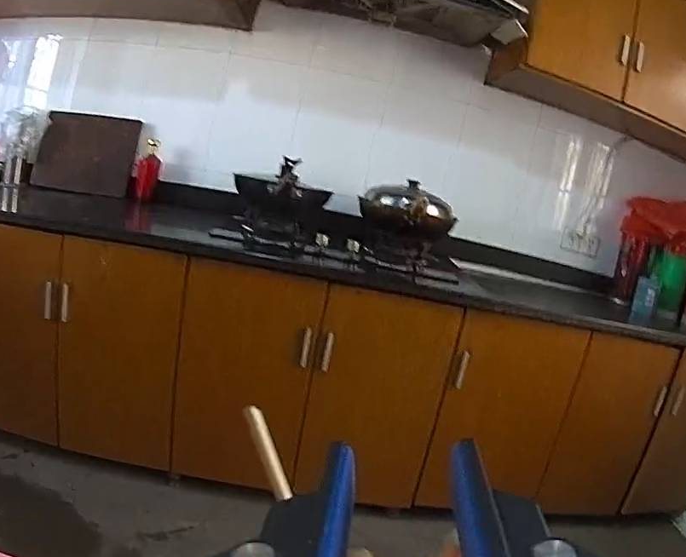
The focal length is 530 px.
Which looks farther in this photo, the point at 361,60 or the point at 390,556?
the point at 361,60

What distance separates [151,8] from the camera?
5.107 ft

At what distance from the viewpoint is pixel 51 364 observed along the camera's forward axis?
1.346m

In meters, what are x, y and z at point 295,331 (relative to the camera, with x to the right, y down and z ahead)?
(-0.126, 0.138, 1.371)

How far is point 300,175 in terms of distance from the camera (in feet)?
6.065

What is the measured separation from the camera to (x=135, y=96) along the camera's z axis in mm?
1767

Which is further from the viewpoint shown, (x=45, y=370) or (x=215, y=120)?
(x=215, y=120)

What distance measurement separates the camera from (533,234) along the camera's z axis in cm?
193.7

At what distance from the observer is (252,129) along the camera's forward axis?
1.812 m

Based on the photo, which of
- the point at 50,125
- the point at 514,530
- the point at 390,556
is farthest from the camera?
the point at 50,125

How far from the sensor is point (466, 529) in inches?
3.17

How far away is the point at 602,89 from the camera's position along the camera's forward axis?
148.2cm

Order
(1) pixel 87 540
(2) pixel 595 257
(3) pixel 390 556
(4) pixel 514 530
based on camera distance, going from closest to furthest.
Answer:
(4) pixel 514 530 < (1) pixel 87 540 < (3) pixel 390 556 < (2) pixel 595 257

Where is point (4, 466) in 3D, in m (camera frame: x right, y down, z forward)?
(-1.064, 0.536, 1.295)

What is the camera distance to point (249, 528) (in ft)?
4.425

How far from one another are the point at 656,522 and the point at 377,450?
123.4cm

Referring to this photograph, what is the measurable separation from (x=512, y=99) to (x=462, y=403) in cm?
115.9

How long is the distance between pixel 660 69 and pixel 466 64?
710 millimetres

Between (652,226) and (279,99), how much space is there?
1.471 meters

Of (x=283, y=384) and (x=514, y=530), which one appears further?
(x=283, y=384)

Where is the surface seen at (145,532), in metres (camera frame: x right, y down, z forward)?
(-0.553, 0.664, 1.223)

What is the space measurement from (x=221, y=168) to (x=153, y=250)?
612mm

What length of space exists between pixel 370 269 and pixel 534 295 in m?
0.558
